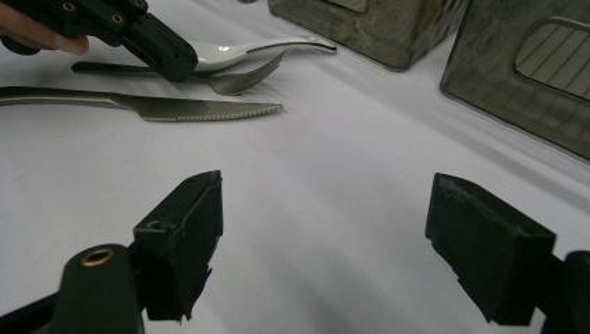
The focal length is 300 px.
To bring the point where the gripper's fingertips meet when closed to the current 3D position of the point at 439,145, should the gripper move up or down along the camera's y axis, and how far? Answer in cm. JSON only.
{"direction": "up", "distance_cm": 1.9}

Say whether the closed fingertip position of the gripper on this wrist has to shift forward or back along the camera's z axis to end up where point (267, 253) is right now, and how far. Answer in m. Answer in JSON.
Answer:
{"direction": "forward", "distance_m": 0.030}

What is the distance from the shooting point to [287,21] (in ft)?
0.890

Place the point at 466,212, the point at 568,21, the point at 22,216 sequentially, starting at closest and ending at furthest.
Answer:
1. the point at 466,212
2. the point at 568,21
3. the point at 22,216

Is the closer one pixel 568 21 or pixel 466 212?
pixel 466 212

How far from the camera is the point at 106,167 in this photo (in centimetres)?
18.5

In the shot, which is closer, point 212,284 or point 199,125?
point 212,284

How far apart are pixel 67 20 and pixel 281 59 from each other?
0.415 ft

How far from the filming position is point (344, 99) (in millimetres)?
203

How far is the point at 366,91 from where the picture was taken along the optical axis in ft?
0.675

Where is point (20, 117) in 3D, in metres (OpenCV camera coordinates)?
(-0.203, -0.037, 0.222)

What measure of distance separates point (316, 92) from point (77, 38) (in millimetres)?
150

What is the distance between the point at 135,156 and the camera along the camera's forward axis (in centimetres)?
18.8

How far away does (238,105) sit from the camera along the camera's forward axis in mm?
204

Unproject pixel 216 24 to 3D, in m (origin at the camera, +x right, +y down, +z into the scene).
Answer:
(-0.073, -0.133, 0.282)

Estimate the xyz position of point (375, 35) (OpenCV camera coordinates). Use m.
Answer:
(0.056, -0.091, 0.209)

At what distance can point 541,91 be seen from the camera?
155 millimetres

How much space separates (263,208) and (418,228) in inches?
3.02

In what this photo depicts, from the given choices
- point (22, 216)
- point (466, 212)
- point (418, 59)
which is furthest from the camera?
point (418, 59)

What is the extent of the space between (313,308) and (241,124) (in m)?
0.120

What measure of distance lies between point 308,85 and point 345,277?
135 mm

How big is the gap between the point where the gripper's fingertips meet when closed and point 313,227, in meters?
0.043

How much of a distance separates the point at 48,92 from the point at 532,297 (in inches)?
11.91

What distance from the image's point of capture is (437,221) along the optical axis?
0.093 m

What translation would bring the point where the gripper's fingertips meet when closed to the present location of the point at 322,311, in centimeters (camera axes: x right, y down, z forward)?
(0.3, 5.3, 1.3)

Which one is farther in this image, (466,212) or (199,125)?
(199,125)

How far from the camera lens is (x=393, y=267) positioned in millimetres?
133
